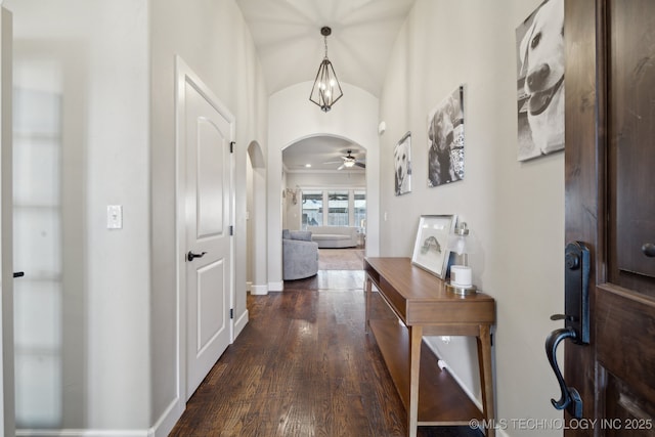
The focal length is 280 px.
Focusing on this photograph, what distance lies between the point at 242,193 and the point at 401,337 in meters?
2.08

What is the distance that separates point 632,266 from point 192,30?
2.42 metres

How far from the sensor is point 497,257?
1.42 metres

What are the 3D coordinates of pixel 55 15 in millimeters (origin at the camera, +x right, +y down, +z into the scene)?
(-1390, -1037, 1438)

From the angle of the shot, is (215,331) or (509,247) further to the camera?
(215,331)

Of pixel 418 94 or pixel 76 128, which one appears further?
pixel 418 94

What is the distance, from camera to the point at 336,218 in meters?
11.0

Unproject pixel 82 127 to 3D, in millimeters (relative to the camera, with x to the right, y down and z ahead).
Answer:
(-1258, -468, 1442)

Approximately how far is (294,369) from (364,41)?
3635 mm

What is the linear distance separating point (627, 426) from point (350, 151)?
282 inches

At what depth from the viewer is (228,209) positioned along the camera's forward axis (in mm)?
2559

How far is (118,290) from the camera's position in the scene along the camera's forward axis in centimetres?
144

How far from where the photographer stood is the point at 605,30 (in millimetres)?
518

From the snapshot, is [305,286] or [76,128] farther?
[305,286]

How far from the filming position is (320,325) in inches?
119

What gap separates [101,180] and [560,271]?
2.10m

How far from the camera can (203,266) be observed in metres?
2.06

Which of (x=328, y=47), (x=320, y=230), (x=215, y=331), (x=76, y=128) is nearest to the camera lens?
(x=76, y=128)

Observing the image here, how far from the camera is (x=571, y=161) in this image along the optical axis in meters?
0.59

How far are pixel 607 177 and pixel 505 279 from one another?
99cm

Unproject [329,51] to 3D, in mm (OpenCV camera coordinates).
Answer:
(20, -2179, 3670)

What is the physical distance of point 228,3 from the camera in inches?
101

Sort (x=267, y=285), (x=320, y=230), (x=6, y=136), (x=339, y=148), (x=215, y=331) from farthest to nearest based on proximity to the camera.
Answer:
(x=320, y=230)
(x=339, y=148)
(x=267, y=285)
(x=215, y=331)
(x=6, y=136)
